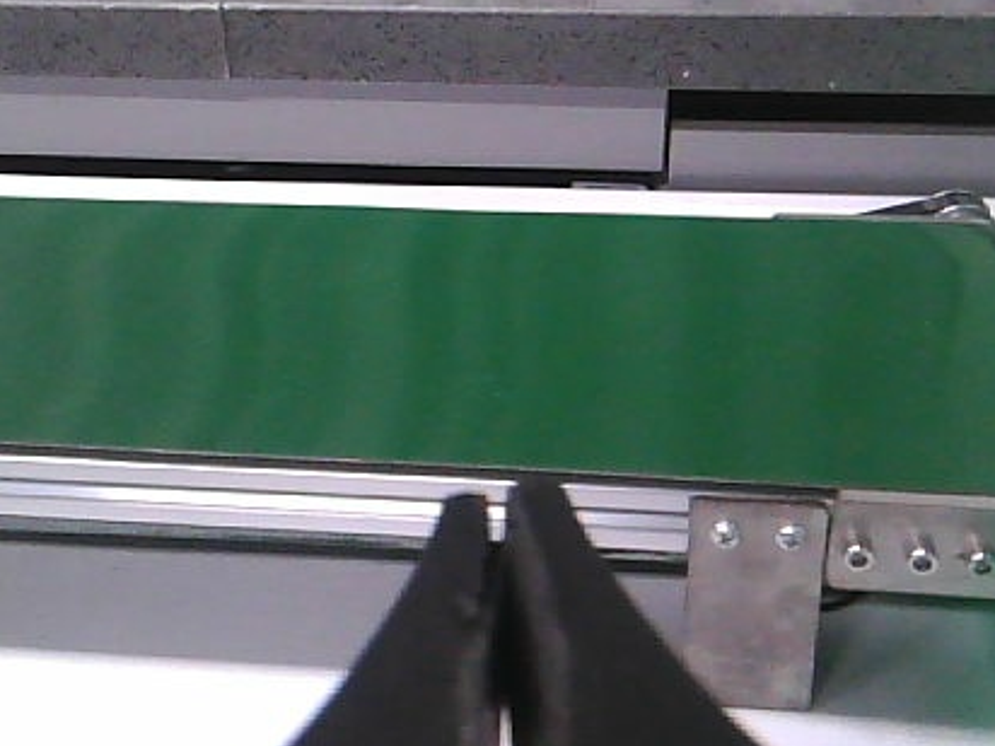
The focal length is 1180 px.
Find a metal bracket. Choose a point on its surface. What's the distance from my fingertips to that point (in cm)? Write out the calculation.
Where the fingertips would meet: pixel (516, 578), depth ≈ 11.7 cm
Metal bracket: pixel (754, 585), depth ≈ 29.2 cm
Forward = object depth − fingertip depth = 29.2 − 11.7 = 17.5 cm
Right of the fingertips ≈ 6.0 cm
Down from the fingertips ≈ 4.9 cm
Distance = √(forward² + right² + down²) = √(17.5² + 6.0² + 4.9²) = 19.1 cm
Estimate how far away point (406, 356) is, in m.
0.343
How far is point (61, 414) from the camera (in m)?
0.323
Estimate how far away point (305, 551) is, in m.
0.344
